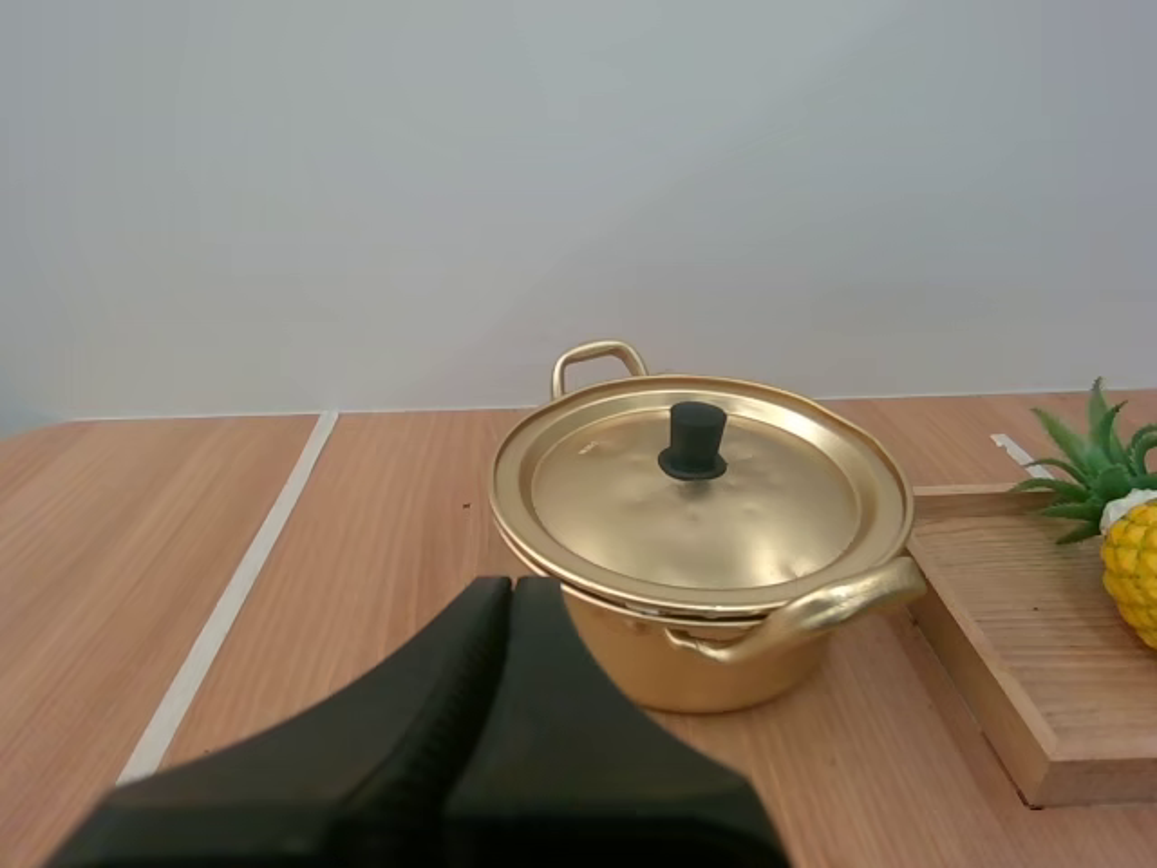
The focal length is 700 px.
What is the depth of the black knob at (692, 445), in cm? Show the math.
Physical size ≈ 3.2 cm
Edges: (692, 402), (692, 480)
Apparent size = 480 - 402 = 78 px
Depth = focal length * physical size / apparent size = 700 * 3.2 / 78 = 28.7 cm
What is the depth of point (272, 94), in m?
0.392
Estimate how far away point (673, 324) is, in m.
0.477
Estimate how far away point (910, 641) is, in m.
0.308
